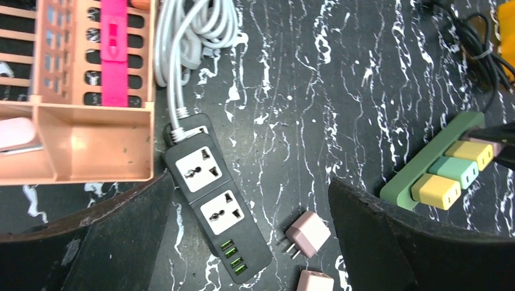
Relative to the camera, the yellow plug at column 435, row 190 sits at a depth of 35.1cm.
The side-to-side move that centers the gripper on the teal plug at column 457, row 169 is 28.7cm right.
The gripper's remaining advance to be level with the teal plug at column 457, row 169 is 12.7cm.
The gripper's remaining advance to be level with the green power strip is 11.1cm.
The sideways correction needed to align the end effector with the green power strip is 20.9cm right.
